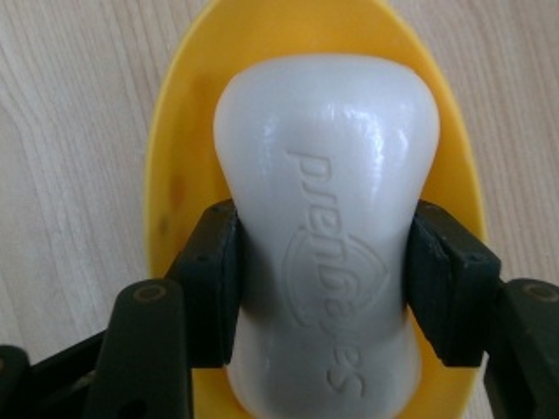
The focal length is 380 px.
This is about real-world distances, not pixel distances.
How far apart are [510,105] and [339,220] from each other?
4.01 inches

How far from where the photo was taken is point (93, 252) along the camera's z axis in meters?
0.142

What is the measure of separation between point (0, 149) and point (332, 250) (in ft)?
0.427

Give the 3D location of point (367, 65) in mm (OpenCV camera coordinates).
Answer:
(19, -30, 79)

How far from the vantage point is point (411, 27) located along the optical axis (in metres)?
0.135

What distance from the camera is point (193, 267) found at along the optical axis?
7.0 centimetres

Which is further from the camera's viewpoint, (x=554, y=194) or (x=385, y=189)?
(x=554, y=194)

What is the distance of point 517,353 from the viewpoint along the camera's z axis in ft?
0.194

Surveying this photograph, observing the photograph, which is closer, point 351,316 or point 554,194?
point 351,316

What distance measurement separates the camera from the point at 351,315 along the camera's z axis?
0.268 ft

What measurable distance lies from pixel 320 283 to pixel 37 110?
12.2 centimetres

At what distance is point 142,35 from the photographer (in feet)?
0.446

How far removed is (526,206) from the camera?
0.139 meters

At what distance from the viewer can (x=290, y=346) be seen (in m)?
0.085

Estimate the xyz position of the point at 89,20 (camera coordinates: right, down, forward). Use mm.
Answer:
(-67, -67, 136)

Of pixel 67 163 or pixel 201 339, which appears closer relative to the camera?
pixel 201 339

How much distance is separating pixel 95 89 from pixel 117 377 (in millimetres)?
117

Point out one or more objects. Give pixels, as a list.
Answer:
- oval yellow plastic dish (175, 175)
